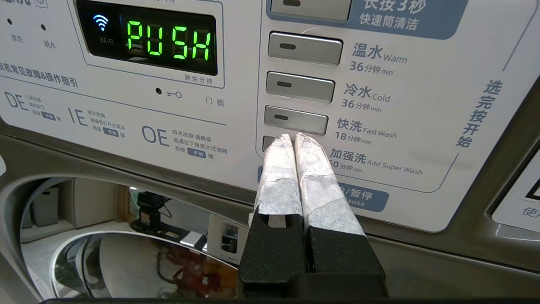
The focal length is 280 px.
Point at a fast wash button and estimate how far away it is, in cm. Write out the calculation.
Location: (295, 120)
Opposite edges: (264, 115), (326, 126)
Apparent size = √((326 − 264)² + (126 − 115)²) = 63 px
True size ≈ 2.9 cm
Distance from the camera = focal length × true size / apparent size = 280 × 2.9 / 63 = 12.9 cm
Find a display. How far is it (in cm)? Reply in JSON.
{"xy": [168, 39], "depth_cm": 12.1}
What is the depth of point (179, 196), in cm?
17.9
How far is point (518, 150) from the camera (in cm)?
10.8
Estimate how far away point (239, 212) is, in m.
0.17
